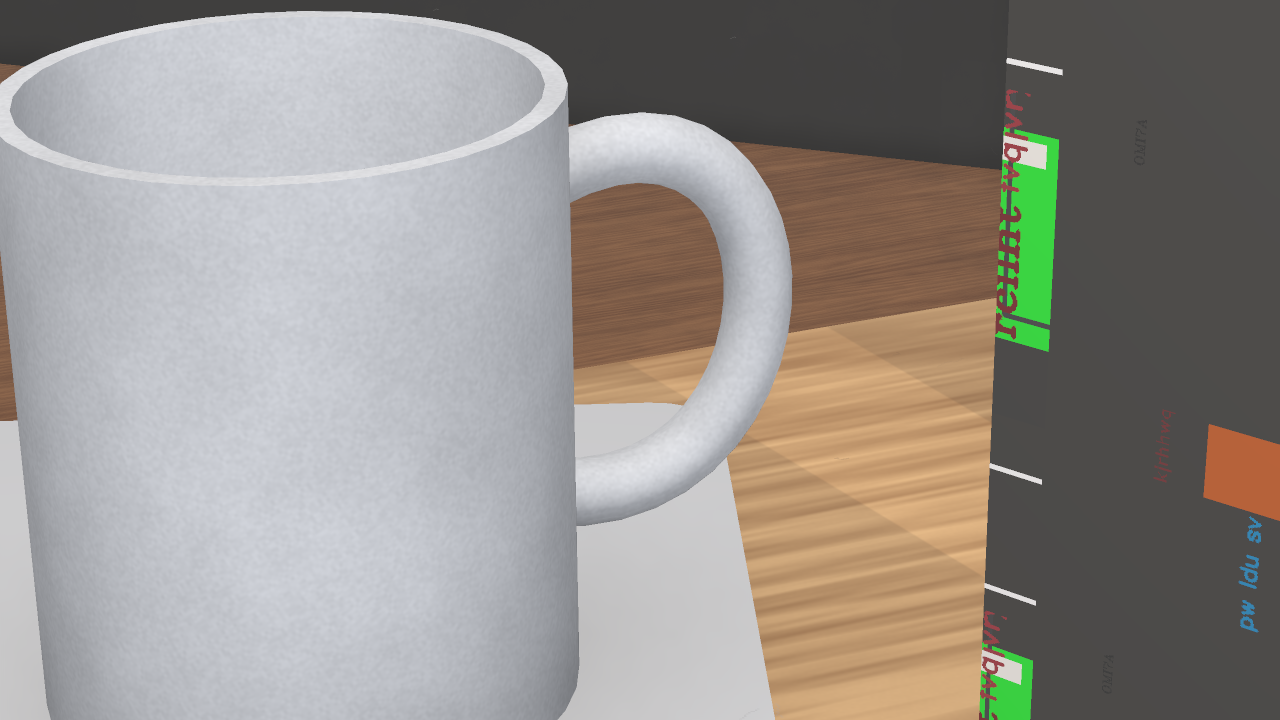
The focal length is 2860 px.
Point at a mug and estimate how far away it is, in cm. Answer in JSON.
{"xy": [333, 363], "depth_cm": 35.1}
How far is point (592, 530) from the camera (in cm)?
45.2
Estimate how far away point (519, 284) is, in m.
0.365
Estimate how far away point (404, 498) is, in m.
0.362
